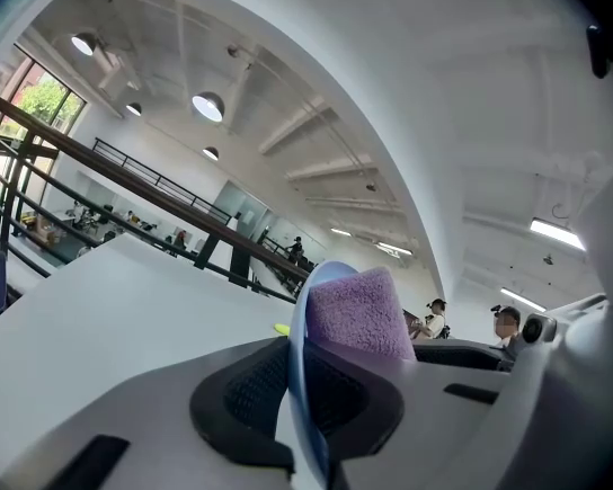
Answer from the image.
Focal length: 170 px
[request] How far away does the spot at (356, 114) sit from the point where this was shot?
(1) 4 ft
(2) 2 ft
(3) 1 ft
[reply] (1)
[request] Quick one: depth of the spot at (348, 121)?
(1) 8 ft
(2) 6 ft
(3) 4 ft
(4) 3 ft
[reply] (3)
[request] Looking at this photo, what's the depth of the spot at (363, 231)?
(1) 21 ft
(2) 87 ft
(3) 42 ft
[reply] (1)
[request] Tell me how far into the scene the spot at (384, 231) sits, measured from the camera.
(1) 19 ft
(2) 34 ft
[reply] (1)
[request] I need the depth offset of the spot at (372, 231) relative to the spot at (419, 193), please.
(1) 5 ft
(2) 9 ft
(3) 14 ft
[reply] (3)
